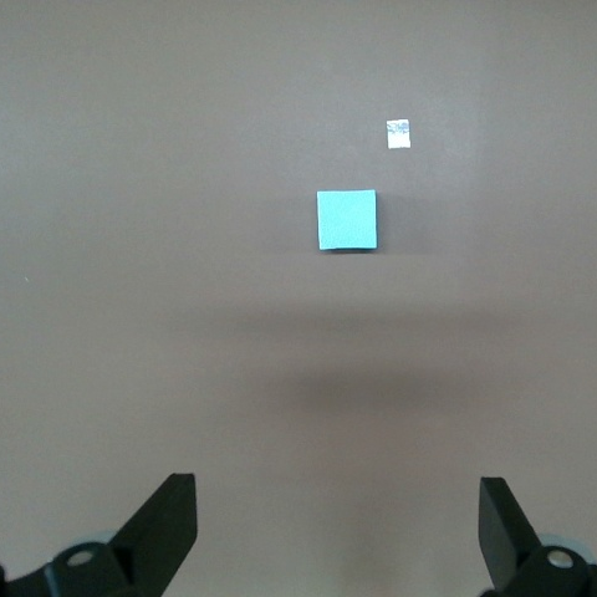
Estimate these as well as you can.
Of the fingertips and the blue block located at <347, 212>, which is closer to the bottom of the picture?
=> the fingertips
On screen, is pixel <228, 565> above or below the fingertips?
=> below
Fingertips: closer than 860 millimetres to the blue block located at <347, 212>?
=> yes
